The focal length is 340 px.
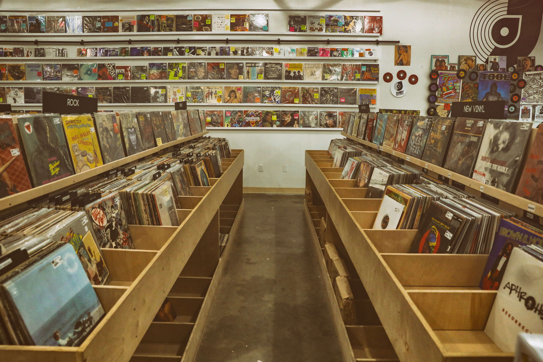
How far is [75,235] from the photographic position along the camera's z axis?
137cm

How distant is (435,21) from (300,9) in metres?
2.34

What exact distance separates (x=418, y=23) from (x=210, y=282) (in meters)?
5.63

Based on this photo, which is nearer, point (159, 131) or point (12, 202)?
point (12, 202)

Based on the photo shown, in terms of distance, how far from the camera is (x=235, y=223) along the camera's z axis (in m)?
4.19

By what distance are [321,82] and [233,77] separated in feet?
5.08

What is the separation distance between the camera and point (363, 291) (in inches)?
98.5

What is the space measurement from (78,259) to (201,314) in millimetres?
1218

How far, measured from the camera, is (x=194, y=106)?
6073 millimetres

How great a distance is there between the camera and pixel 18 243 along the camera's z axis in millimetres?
1099

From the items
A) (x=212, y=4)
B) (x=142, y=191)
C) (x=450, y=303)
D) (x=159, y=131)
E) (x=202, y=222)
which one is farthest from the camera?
(x=212, y=4)

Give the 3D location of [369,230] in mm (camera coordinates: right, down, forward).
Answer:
(512, 257, 1766)

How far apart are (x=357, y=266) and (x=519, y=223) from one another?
2.58 feet

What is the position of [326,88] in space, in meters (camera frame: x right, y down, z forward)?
(0.97, -1.65, 5.97)

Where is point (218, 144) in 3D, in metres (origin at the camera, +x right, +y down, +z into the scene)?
(-0.67, -0.46, 4.25)

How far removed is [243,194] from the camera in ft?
19.6

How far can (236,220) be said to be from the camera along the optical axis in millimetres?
4318

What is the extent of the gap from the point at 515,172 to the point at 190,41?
5542mm

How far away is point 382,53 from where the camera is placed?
232 inches

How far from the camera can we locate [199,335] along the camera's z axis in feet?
7.01

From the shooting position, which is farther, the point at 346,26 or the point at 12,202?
the point at 346,26

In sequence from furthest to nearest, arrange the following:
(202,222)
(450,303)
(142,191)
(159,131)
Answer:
1. (159,131)
2. (202,222)
3. (142,191)
4. (450,303)

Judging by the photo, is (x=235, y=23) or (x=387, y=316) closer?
(x=387, y=316)
